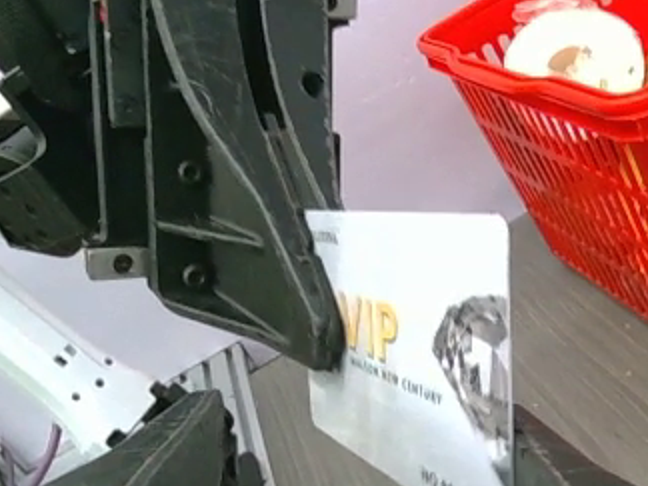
How far is the spot at pixel column 65, row 67 from where the picture was taken?
Answer: 30.1 cm
Of the spot at pixel column 73, row 137 and the spot at pixel column 625, row 397, which has the smaller depth?
Answer: The spot at pixel column 73, row 137
Is the spot at pixel column 459, row 363 set back farther from the camera than the spot at pixel column 237, row 113? (yes/no)
Answer: No
So how far away from us is the spot at pixel column 3, row 467 in this picture?
Answer: 85.9 cm
How far is the spot at pixel column 237, row 113 located from the spot at pixel column 625, row 397?
Answer: 43.8 cm
Is distance camera to the spot at pixel column 481, row 341 smaller than 20 cm? (yes/no)
Answer: Yes
Give me the direct distance from the spot at pixel column 3, row 467 to the spot at pixel column 65, row 67.
Answer: 68.9 cm
